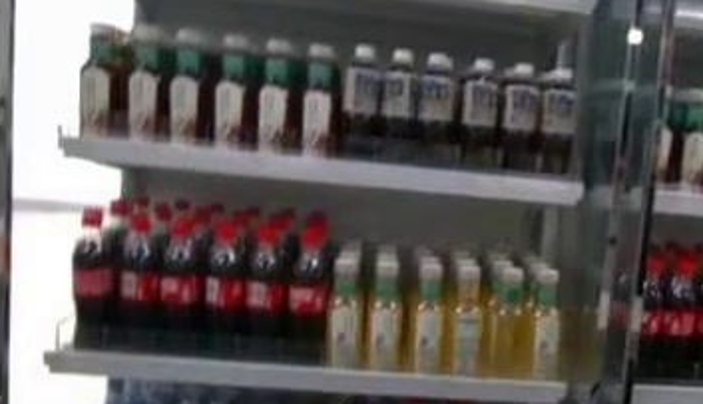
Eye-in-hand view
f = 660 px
(1) I want to know how far the point at (636, 164) is from the camera. Use inches. Reply in plain English.
Solution: Measured from the camera, the point at (636, 164) is 40.6 inches away.
(2) I need the actual distance from the point at (293, 329) to the point at (526, 283), not the on-screen one. Use inches. Reply in plain English.
Solution: Going straight from the point at (293, 329) to the point at (526, 283) covers 16.9 inches.
(3) Give the depth of the point at (610, 12) relative to the camera. Use inches. Reply in plain English.
Solution: The distance from the camera to the point at (610, 12) is 43.1 inches.
(4) Estimate depth: the point at (212, 66). Use inches. Reply in plain English.
Solution: In this image, the depth of the point at (212, 66) is roughly 47.3 inches.
